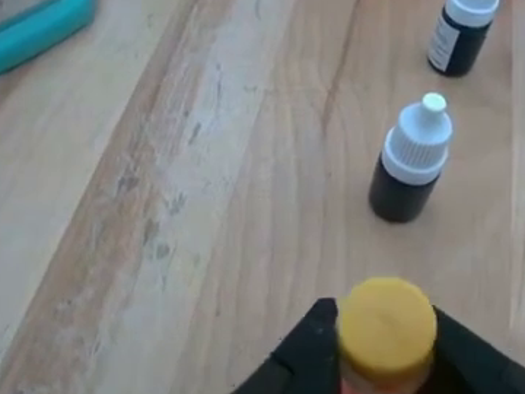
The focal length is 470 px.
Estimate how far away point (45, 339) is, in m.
0.130
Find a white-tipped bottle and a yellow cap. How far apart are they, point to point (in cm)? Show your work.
White-tipped bottle: at (413, 156), depth ~ 12.6 cm
Yellow cap: at (388, 314), depth ~ 8.4 cm
Difference in the image plane ~ 3.7 cm
Depth difference = 12.6 - 8.4 = 4.2 cm
Straight-line distance = sqrt(difference in the image plane**2 + depth difference**2) = sqrt(3.7**2 + 4.2**2) = 5.6 cm
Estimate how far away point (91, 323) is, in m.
0.133
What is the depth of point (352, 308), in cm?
8.5
